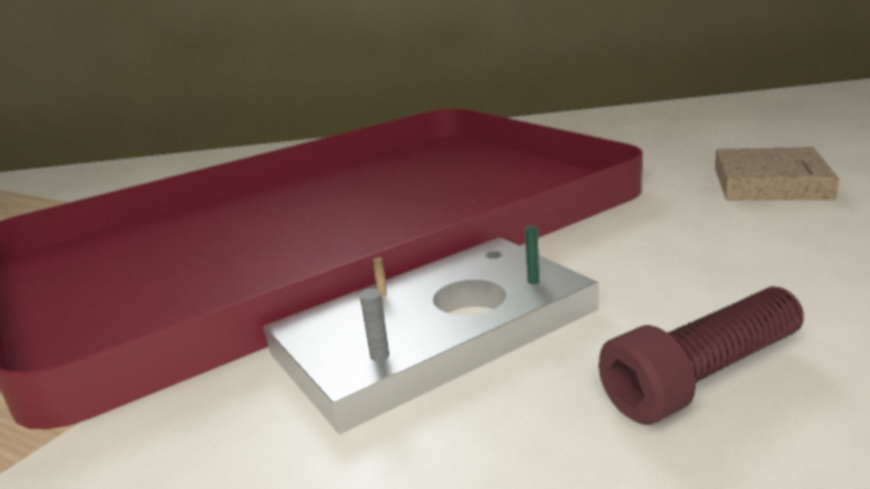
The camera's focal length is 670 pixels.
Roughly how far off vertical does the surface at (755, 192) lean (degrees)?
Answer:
0
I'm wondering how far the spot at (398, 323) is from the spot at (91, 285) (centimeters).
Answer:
20.1
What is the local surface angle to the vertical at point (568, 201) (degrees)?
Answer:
0
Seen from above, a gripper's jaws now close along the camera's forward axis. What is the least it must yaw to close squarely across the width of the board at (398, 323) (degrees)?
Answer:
33
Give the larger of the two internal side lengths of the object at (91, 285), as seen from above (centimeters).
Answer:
36.3
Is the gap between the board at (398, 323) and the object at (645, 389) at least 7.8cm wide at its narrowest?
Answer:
No
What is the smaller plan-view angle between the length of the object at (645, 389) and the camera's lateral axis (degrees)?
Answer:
29
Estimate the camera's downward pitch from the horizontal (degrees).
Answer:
24
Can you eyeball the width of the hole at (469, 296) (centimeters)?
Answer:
3.3
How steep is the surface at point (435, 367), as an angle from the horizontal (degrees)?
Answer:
90
